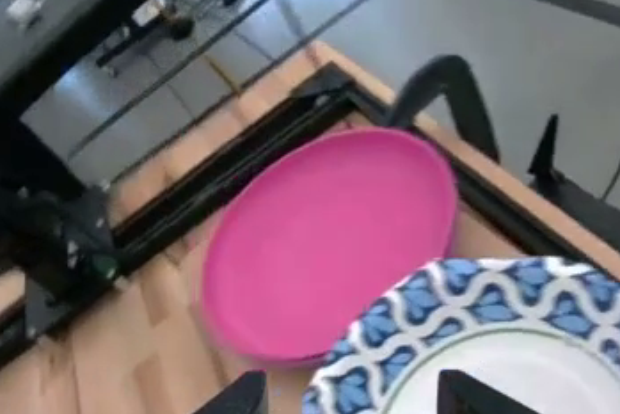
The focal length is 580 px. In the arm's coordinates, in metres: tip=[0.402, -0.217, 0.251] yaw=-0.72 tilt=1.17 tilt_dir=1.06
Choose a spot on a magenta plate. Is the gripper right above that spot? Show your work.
Magenta plate: pixel (327, 244)
Going straight down, the gripper lands: below the picture
Gap right in the picture: about -0.080 m
Gap up in the picture: about 0.253 m
Picture right, in the arm's axes = (cos(yaw), sin(yaw)) = (cos(-0.72), sin(-0.72)) = (0.752, -0.659)
Picture up, in the arm's axes = (-sin(yaw), cos(yaw)) = (0.659, 0.752)
Move = gap right * picture right + gap up * picture up = -0.080 * (0.752, -0.659) + 0.253 * (0.659, 0.752) = (0.107, 0.243) m
Target = tip + move = (0.402, -0.217) + (0.107, 0.243) = (0.509, 0.026) m
Distance to move = sqrt(0.107^2 + 0.243^2) = 0.266 m
Lined up (within 0.02 m)? 0.266 >= 0.02, so no
